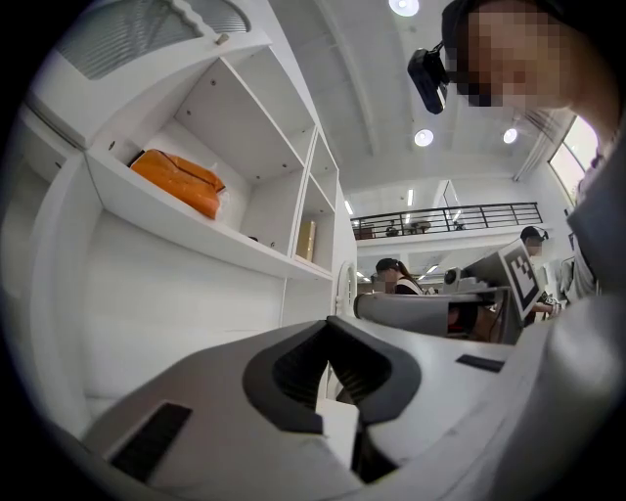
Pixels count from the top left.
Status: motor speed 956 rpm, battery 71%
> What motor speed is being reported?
956 rpm
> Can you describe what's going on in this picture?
A fisheye view looks past a gripper with black jaws toward a white shelving unit holding an orange item in clear plastic. On the right, a person wearing a cap and a head-mounted device leans in close, and other people are further back in a bright, high-ceilinged room with an upper level.
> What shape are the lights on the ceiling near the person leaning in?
Round
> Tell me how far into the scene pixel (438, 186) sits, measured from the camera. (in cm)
365.0
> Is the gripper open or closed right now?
The gripper's tips appear to be touching, so it looks closed.
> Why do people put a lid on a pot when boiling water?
A lid traps heat, so the water boils faster and uses less energy.
